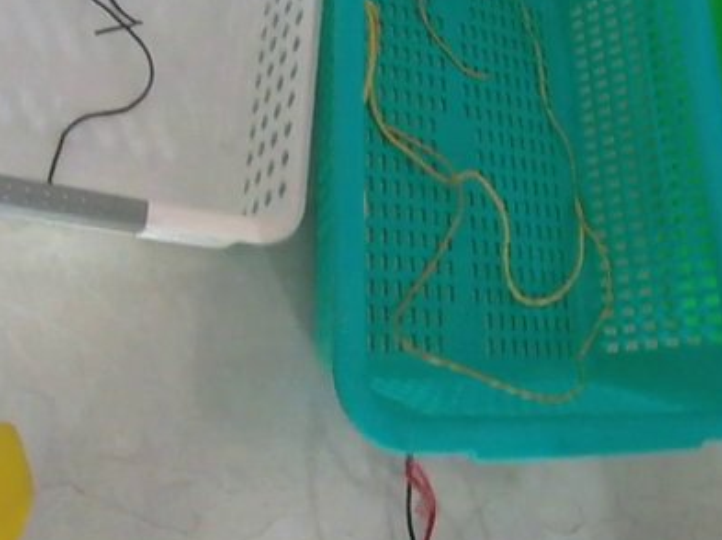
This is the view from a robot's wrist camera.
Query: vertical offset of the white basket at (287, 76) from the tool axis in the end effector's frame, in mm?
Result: 33 millimetres down
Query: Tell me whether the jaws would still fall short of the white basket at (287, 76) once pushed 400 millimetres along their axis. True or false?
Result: False
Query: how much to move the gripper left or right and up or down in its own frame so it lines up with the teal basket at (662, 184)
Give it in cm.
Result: 17.7 centimetres to the right, 12.6 centimetres down
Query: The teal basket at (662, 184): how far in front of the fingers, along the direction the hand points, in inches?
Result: About 13.4 inches
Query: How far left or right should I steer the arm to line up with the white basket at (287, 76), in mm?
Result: 46 millimetres to the left
